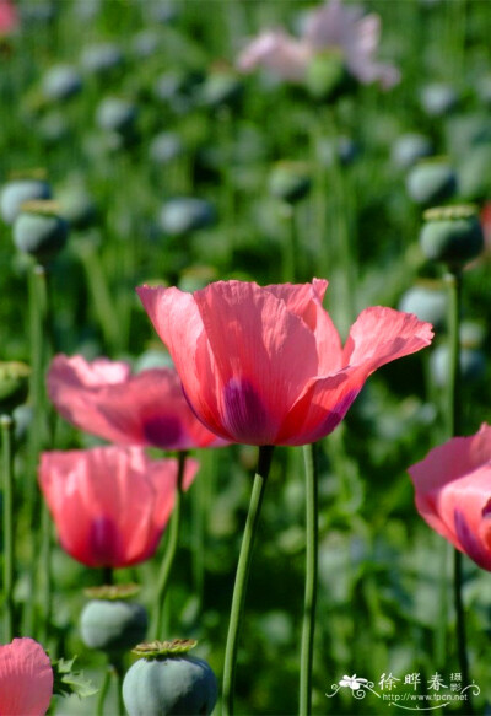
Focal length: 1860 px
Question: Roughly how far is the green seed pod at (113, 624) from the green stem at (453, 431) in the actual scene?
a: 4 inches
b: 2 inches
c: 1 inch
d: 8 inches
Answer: d

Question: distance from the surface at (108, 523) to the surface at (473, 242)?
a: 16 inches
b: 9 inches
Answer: b

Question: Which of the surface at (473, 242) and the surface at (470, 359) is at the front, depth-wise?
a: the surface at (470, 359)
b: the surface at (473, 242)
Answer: b

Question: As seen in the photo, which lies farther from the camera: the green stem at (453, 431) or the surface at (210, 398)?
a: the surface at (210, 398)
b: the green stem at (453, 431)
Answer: b

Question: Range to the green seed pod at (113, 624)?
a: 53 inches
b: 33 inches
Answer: b

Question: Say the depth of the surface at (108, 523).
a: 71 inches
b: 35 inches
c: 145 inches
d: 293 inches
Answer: b

